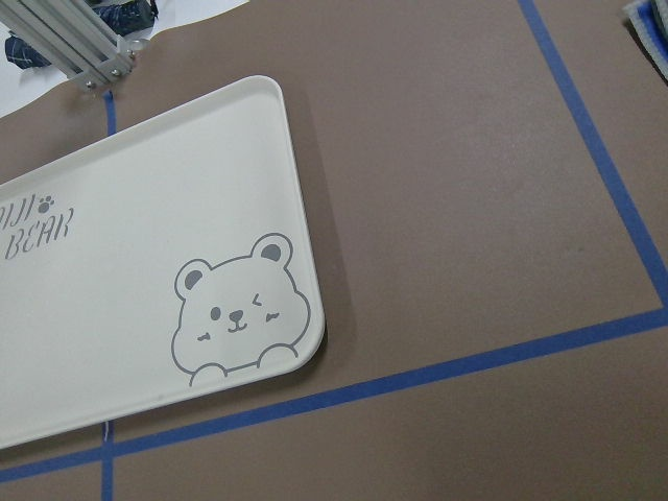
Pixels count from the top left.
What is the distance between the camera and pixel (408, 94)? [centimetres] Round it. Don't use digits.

thirty-eight centimetres

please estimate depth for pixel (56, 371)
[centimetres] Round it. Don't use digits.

forty centimetres

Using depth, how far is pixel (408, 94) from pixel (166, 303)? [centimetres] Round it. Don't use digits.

twenty-six centimetres

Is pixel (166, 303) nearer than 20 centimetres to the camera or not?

no

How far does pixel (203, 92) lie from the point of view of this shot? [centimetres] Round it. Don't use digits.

forty-six centimetres

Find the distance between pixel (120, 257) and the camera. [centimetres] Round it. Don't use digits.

forty-two centimetres

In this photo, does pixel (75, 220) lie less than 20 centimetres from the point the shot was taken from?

no

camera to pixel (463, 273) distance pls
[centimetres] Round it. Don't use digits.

thirty-two centimetres

